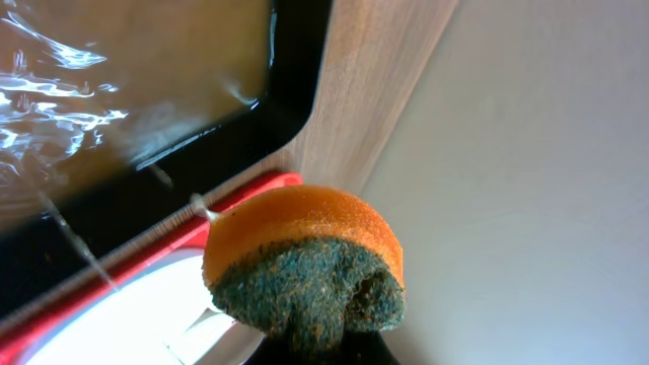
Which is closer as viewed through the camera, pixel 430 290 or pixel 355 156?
pixel 355 156

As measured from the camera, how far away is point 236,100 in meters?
0.205

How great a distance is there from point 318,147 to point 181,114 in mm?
200

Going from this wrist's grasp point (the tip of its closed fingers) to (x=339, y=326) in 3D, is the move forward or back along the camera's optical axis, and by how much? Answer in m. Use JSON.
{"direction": "back", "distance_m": 0.030}

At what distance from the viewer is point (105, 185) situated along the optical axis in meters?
0.174

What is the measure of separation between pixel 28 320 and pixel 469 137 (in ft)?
1.587

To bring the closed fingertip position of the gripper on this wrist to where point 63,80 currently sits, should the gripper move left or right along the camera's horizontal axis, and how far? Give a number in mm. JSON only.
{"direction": "left", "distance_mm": 101}

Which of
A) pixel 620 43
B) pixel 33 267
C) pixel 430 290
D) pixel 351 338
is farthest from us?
pixel 430 290

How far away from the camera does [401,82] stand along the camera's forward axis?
413mm

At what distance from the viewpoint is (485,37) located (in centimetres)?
37.6

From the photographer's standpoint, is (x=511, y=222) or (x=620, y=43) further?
(x=511, y=222)

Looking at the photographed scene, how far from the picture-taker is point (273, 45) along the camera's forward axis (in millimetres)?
191

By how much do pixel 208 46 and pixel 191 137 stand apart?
5.7cm

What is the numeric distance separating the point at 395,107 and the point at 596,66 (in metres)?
0.224

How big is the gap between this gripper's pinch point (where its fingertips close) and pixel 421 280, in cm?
67.5

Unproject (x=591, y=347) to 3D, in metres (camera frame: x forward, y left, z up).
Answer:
(0.481, -0.394, -0.242)

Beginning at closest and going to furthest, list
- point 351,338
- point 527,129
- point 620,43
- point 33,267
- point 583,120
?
point 351,338 < point 33,267 < point 620,43 < point 583,120 < point 527,129

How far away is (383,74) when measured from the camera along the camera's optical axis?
14.12 inches

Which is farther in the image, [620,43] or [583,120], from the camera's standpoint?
[583,120]

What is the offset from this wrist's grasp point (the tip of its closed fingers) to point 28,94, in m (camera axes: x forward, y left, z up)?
(0.026, 0.110, 0.067)

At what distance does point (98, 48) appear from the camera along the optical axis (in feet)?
0.420

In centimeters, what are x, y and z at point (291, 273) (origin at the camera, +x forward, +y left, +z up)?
(6.9, 0.7, -1.9)

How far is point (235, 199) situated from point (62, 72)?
0.179 metres

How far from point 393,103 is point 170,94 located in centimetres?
34.0

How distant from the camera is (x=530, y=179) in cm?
42.1

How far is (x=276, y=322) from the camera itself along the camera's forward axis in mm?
68

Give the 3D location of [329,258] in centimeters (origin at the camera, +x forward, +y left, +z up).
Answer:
(7.2, -0.1, -1.6)
